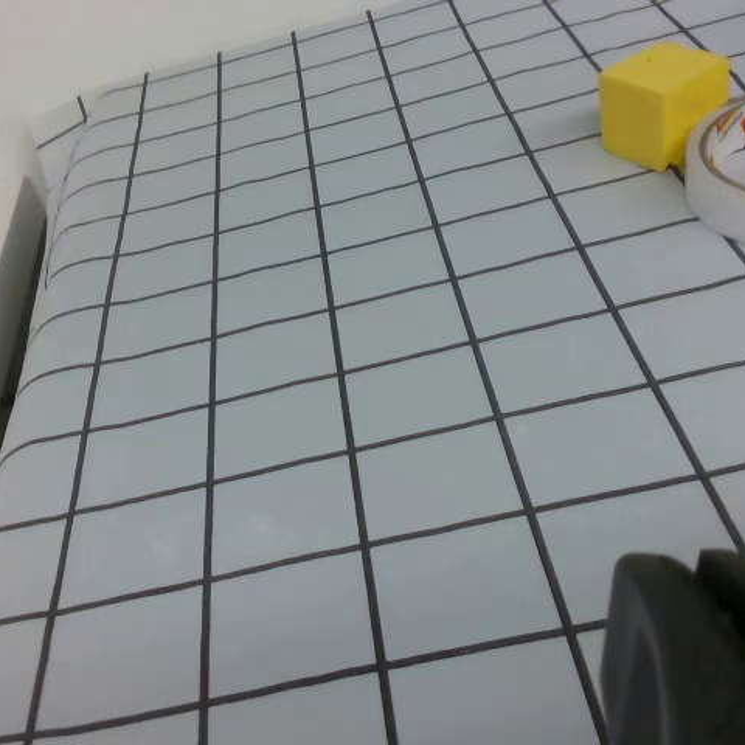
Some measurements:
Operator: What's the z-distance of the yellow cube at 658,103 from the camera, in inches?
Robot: About 14.3 inches
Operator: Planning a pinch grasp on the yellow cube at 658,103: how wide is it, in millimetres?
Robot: About 42 millimetres
